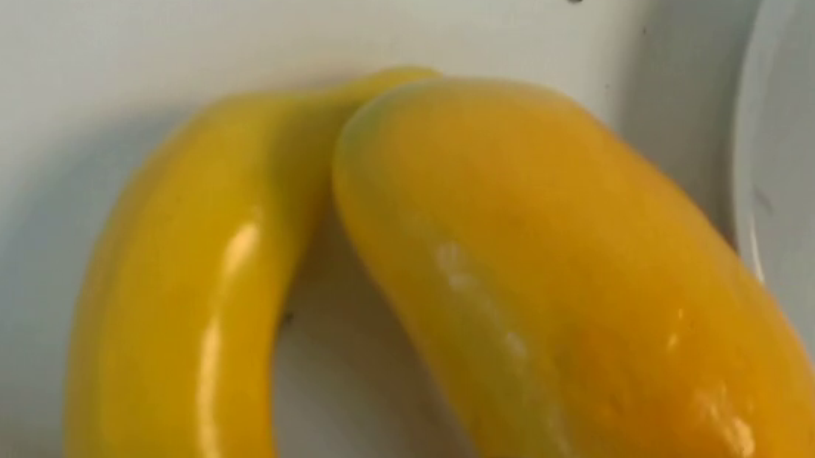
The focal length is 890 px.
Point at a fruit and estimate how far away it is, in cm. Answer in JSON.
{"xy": [601, 343], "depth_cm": 14.4}
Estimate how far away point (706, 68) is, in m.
0.217
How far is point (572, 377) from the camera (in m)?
0.144
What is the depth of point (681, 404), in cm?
14.4
